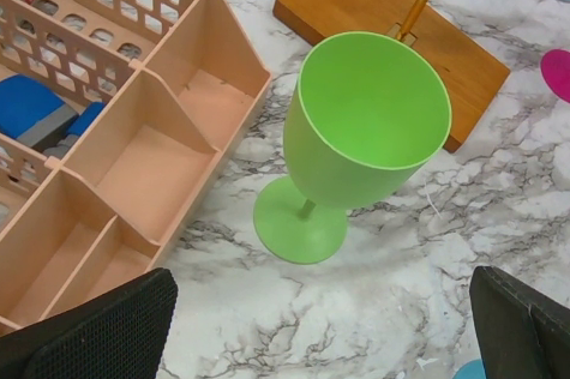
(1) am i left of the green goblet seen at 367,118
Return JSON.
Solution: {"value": true}
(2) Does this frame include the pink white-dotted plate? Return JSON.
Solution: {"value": false}
